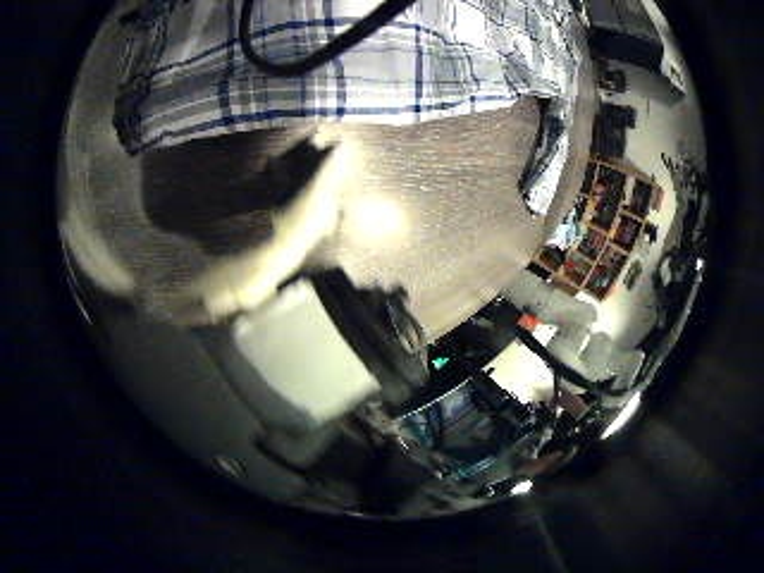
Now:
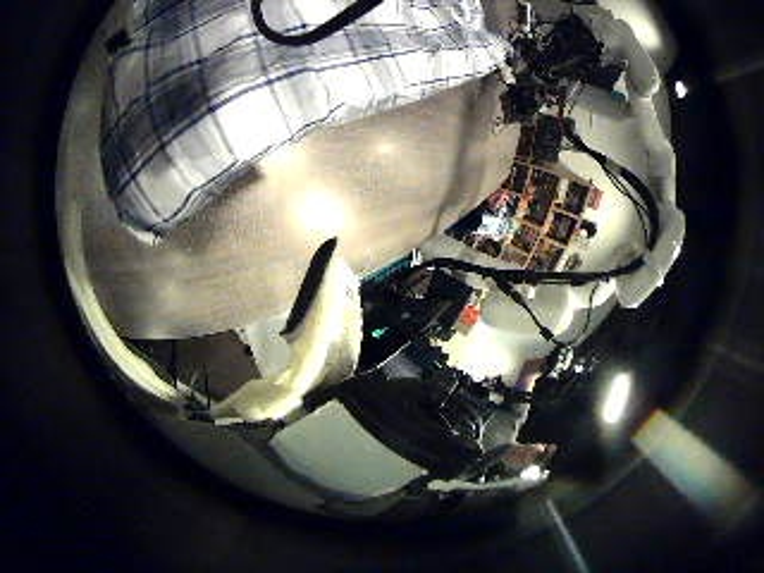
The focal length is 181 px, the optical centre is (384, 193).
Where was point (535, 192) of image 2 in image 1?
[603, 192]
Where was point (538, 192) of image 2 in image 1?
[605, 192]
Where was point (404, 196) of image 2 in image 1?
[492, 265]
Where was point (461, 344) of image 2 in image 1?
[514, 355]
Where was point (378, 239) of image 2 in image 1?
[458, 310]
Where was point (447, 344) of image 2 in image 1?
[500, 354]
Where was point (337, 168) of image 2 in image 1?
[425, 273]
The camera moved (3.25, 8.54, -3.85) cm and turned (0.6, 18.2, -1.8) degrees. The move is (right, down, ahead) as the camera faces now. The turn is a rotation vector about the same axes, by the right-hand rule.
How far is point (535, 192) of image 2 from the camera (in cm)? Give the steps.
Match in image 1: (603, 192)
Lens distortion: too large to triangulate
Depth by eye ~ 182.5 cm
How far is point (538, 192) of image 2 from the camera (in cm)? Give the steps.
Match in image 1: (605, 192)
Lens distortion: too large to triangulate
Depth by eye ~ 180.1 cm
